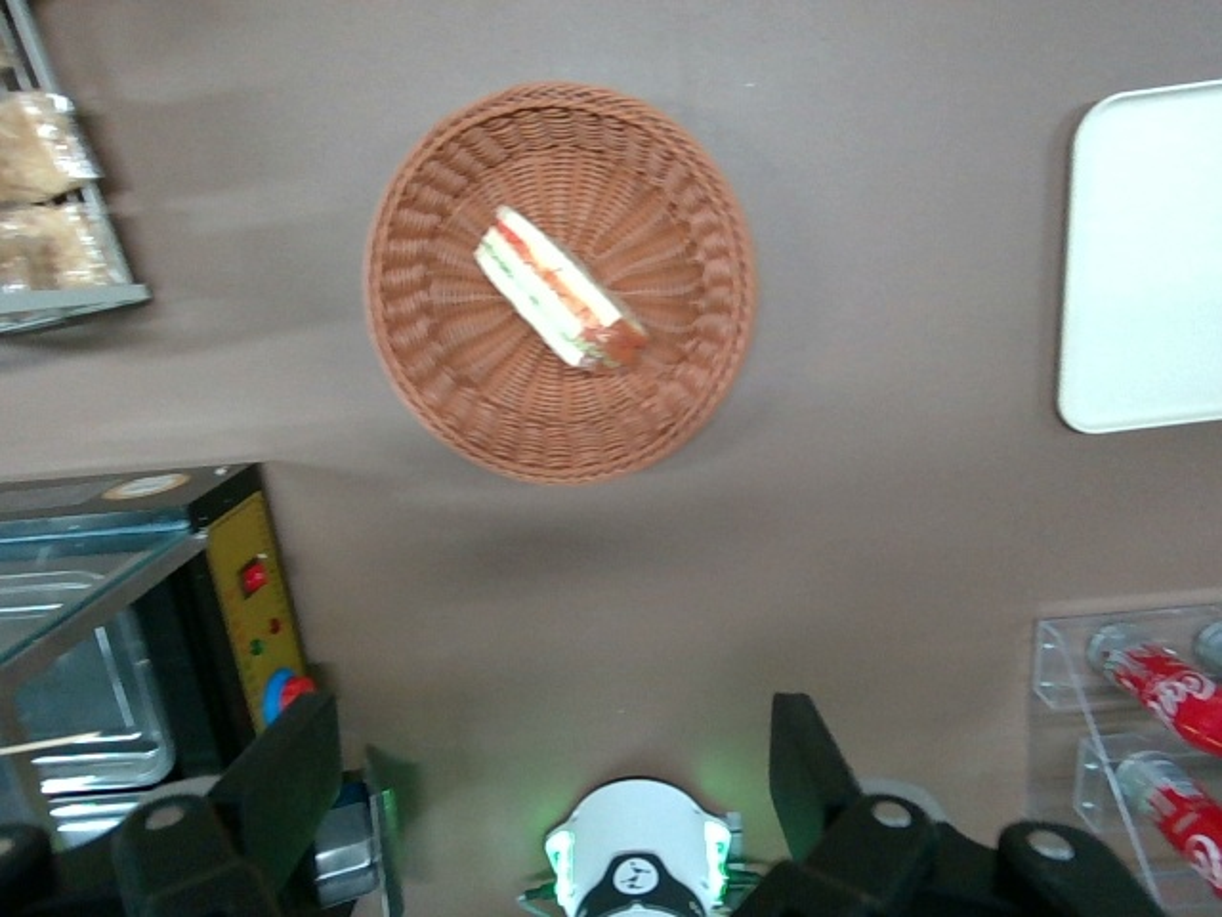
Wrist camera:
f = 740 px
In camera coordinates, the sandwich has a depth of fifty-one centimetres.
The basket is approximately twenty-nine centimetres in width.
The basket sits sixty-one centimetres from the camera.
